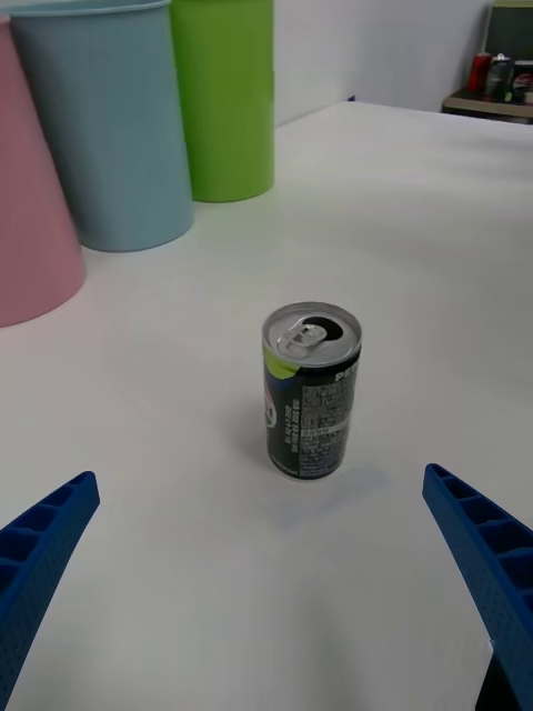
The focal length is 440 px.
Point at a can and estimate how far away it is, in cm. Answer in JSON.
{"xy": [312, 389], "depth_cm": 22.2}
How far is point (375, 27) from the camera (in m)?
0.958
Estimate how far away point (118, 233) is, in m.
0.493
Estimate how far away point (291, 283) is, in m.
0.444
